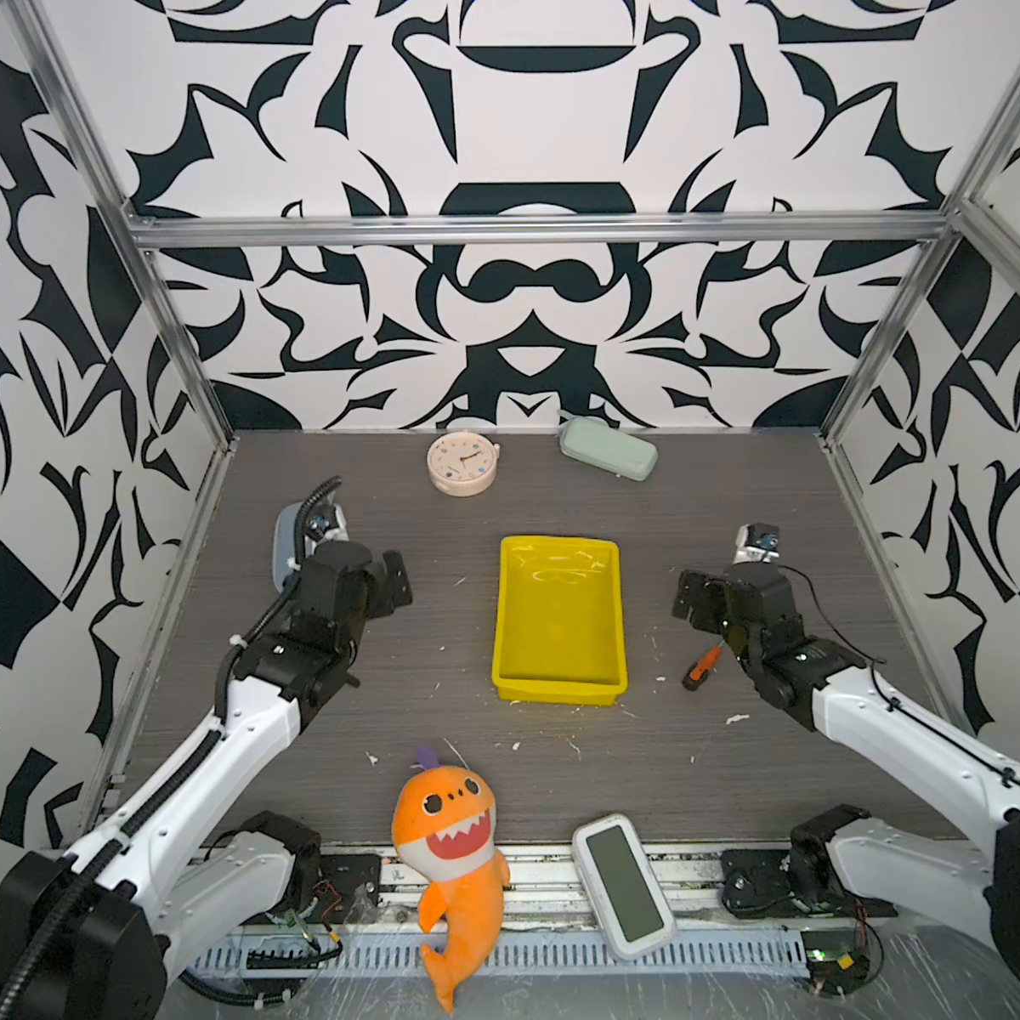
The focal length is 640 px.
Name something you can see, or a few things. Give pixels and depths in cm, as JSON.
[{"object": "orange black screwdriver", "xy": [691, 681], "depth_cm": 90.0}, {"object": "orange shark plush toy", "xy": [444, 822], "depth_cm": 72.5}, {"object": "white digital clock", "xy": [633, 911], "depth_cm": 69.9}, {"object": "green pencil case", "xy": [631, 456], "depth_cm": 116.7}, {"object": "yellow plastic bin", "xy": [560, 637], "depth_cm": 97.4}]
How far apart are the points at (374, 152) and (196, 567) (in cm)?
70.1
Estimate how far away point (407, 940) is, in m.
0.721
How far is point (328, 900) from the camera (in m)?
0.736
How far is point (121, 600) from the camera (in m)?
0.967
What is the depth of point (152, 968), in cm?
42.9
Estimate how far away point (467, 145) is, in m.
0.882
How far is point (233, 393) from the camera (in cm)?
119.6
